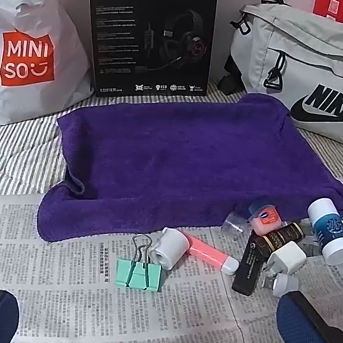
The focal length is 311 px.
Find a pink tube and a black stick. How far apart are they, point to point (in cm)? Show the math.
Pink tube: at (210, 251), depth ≈ 30.6 cm
Black stick: at (248, 267), depth ≈ 29.4 cm
Offset across the image ≈ 4.0 cm
Depth offset = 30.6 - 29.4 = 1.2 cm
Distance = sqrt(offset across the image^2 + depth offset^2) = sqrt(4.0^2 + 1.2^2) = 4.2 cm
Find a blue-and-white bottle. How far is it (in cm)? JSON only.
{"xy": [330, 230], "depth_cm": 29.9}
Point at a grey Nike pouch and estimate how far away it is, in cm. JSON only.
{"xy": [330, 81], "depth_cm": 41.3}
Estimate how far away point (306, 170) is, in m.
0.392
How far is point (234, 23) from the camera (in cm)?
50.2
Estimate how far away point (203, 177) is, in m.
0.393
